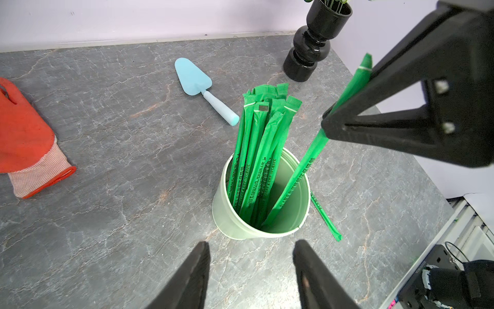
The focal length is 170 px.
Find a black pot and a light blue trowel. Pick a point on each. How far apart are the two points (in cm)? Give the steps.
Black pot: at (326, 22), depth: about 39.0 cm
Light blue trowel: at (196, 82), depth: about 41.4 cm
Gap in the image plane: about 32.2 cm
Depth gap = 41.4 - 39.0 = 2.4 cm
Distance = sqrt(gap in the image plane^2 + depth gap^2) = sqrt(32.2^2 + 2.4^2) = 32.3 cm
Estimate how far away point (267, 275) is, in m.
0.299
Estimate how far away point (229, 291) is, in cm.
27.6
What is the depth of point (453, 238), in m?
0.448
